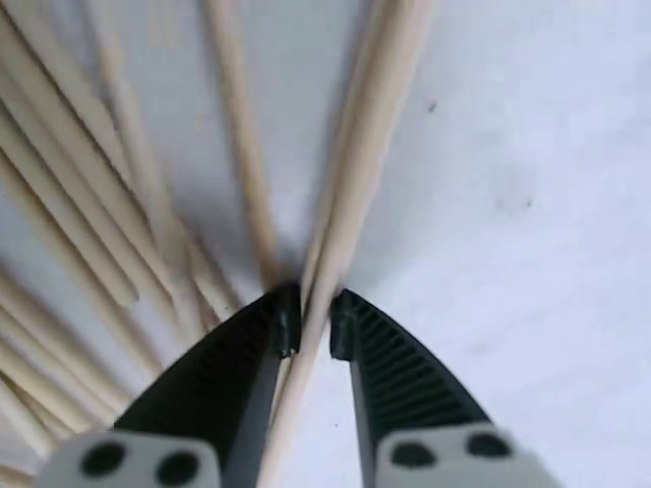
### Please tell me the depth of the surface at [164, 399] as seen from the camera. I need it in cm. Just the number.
8.8

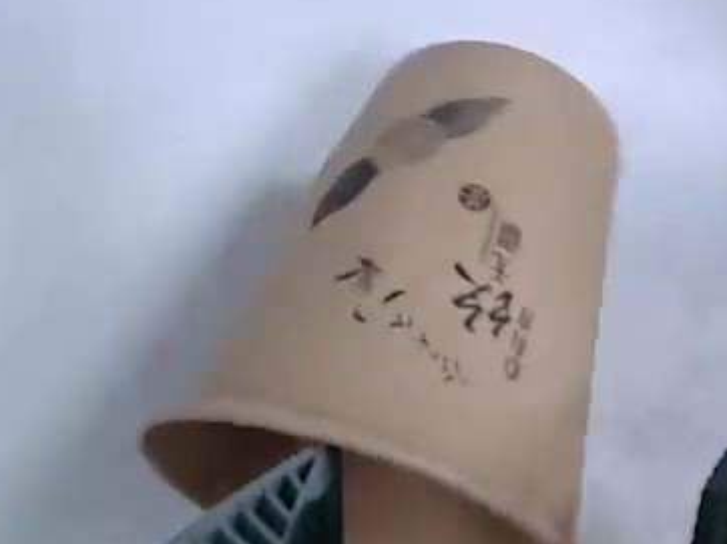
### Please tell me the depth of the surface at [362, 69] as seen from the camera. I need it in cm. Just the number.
22.5

